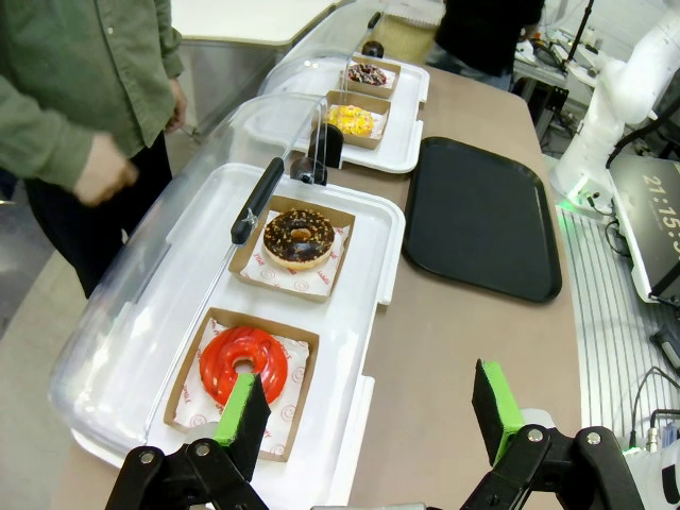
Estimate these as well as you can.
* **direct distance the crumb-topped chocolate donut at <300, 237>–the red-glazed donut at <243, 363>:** 18.6 cm
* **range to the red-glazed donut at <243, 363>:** 39.5 cm
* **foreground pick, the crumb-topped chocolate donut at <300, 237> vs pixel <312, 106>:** pixel <312, 106>
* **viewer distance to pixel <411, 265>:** 53.6 cm
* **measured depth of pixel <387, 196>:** 62.0 cm
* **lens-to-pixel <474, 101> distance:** 88.3 cm
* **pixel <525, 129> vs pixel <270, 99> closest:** pixel <270, 99>
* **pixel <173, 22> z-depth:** 107.6 cm
